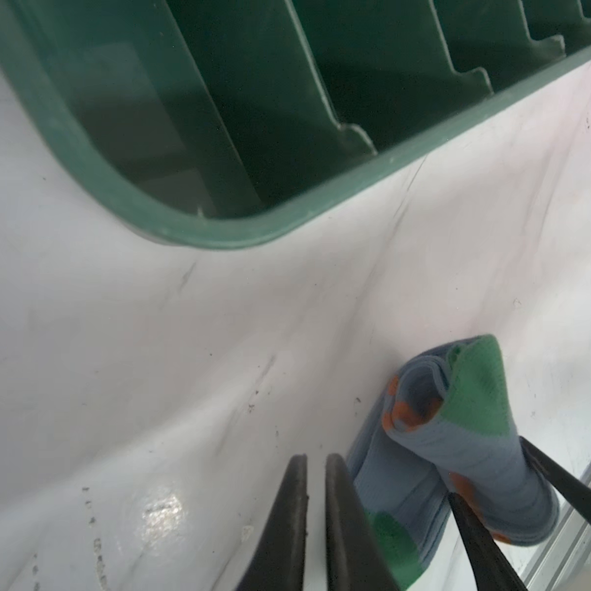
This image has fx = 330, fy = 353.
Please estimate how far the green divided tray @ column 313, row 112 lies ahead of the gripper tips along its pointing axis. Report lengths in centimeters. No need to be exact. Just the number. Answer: 4
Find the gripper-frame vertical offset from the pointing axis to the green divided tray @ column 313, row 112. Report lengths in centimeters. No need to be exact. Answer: up by 9
